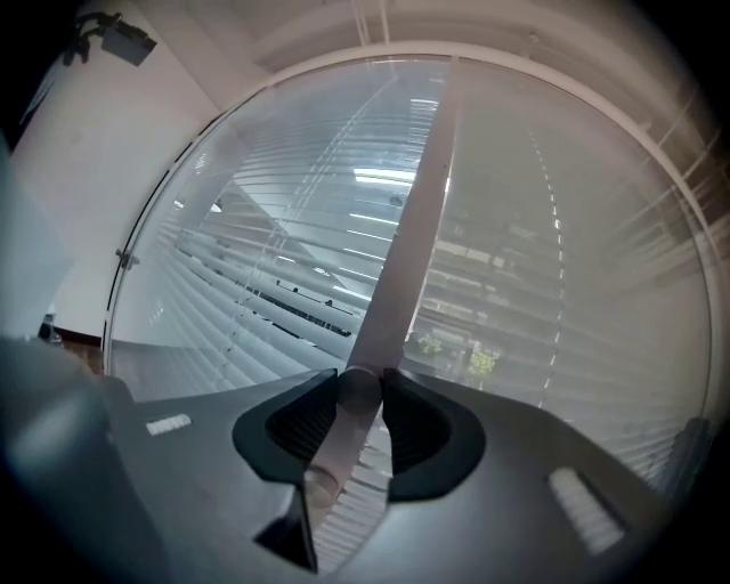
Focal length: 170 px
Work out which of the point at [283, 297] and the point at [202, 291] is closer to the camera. The point at [283, 297].
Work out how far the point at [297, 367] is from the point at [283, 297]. 2.9 inches.
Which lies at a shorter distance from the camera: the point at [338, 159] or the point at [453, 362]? The point at [453, 362].
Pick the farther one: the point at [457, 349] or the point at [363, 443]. The point at [457, 349].
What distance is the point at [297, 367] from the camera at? 5.8 inches.
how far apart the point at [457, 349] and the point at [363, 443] 4.3 inches.
